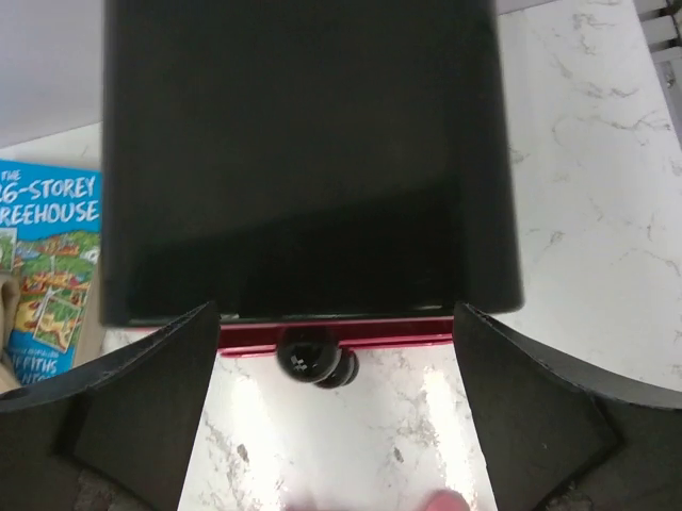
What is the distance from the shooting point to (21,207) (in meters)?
0.365

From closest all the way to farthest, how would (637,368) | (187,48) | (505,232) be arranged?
(505,232), (187,48), (637,368)

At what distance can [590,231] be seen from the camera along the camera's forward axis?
0.336m

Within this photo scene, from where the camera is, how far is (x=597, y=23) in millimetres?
354

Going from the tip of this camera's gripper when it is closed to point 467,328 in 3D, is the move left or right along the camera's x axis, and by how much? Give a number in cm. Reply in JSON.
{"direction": "right", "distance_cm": 4.3}

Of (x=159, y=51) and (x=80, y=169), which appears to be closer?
(x=159, y=51)

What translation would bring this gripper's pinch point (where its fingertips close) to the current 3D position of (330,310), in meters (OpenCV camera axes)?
(-0.002, 0.002, 0.028)

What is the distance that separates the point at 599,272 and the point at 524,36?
21.1 centimetres

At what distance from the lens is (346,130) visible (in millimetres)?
183

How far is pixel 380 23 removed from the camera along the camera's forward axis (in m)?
0.185

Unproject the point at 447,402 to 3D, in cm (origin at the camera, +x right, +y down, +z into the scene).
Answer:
(8.7, 11.8, 33.4)

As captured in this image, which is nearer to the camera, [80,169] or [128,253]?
[128,253]

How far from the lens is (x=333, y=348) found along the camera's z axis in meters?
0.190

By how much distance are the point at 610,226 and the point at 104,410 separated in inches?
14.68

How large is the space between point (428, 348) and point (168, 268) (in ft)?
0.749

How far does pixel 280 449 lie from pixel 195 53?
0.297 meters

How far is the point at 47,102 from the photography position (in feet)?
1.136

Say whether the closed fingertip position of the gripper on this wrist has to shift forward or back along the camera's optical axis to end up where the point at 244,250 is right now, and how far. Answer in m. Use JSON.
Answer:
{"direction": "forward", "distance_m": 0.030}

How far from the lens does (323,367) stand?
188 mm

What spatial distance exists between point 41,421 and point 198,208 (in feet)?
0.421

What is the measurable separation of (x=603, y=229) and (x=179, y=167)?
0.324m

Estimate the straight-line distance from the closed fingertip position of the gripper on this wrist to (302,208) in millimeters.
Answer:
54

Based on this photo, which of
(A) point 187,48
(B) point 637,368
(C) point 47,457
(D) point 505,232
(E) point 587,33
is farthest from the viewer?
(E) point 587,33

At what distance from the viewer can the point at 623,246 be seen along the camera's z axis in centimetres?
33.3

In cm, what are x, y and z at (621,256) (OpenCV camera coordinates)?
(22.8, 0.0, 33.2)

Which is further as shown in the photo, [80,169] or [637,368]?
[80,169]

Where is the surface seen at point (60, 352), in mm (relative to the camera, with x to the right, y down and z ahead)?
(-231, 80, 341)
